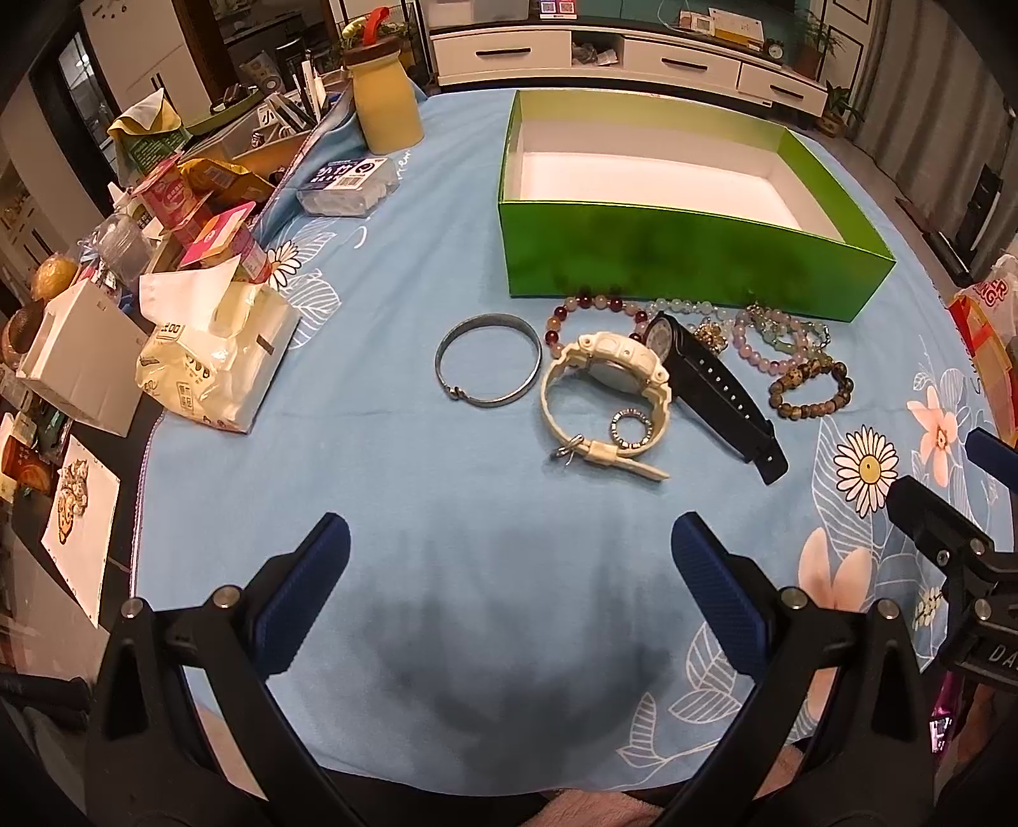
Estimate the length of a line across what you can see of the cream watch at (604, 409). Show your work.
True size ≈ 6.3 cm
Endpoints: (603, 465), (607, 332)
Apparent size = sqrt((607 - 603)^2 + (465 - 332)^2) = 133 px
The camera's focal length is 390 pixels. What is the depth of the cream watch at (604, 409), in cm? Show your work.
Depth = focal length * true size / apparent size = 390 * 6.3 / 133 = 18.5 cm
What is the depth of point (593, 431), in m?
0.200
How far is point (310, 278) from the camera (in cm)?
27.1
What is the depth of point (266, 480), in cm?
20.1
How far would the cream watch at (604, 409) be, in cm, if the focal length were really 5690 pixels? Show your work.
Depth = focal length * true size / apparent size = 5690 * 6.3 / 133 = 269.5 cm
